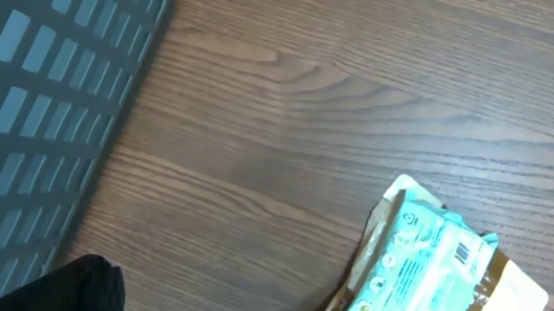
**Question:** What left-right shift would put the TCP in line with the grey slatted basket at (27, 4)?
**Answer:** That's 15.7 cm left.

